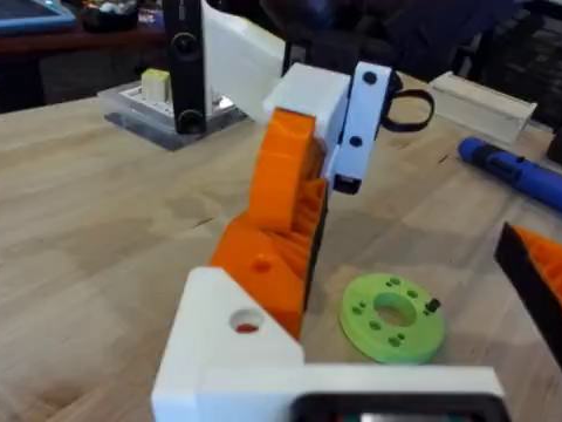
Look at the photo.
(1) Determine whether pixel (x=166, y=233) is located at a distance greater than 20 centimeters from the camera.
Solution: yes
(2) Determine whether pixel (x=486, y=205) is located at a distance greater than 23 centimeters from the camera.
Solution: yes
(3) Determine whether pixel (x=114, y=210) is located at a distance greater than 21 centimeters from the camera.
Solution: yes
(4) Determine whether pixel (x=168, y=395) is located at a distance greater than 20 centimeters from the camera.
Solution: no
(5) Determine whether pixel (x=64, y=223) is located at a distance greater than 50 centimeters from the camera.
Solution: no
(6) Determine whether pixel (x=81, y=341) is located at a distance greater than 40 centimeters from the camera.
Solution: no
